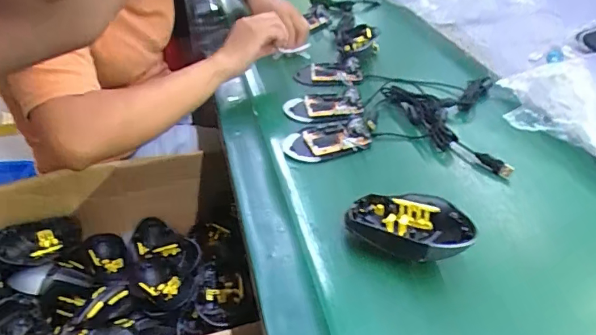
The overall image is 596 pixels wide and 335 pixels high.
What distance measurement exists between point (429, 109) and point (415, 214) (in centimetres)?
20.0

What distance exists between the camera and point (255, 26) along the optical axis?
62.0 centimetres

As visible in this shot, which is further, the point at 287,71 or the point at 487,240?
the point at 287,71

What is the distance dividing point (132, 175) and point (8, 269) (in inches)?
8.94

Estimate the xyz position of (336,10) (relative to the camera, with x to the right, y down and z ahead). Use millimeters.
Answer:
(76, -311, 886)

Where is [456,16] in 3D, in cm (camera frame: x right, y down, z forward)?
(31.7, -30.2, 89.5)

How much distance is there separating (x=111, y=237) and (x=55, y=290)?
0.138 metres

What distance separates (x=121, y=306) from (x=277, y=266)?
37.2 cm

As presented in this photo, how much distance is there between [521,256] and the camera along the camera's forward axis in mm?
449

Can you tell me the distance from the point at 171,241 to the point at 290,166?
1.058 feet

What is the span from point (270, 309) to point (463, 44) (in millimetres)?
634

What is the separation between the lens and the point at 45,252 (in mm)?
697

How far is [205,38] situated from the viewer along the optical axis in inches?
31.22

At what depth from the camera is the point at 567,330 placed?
1.468 feet

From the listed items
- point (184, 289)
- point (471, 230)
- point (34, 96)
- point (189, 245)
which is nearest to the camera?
point (471, 230)

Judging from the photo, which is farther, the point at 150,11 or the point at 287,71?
the point at 287,71

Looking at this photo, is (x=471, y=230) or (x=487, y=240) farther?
(x=487, y=240)

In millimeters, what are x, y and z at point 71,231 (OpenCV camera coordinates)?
(-372, 106, 735)

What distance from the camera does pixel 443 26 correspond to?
0.889 m

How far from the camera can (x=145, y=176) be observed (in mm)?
772

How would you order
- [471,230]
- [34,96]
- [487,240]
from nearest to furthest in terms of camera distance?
[471,230]
[487,240]
[34,96]

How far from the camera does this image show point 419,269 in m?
0.422

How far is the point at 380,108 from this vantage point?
2.046 feet
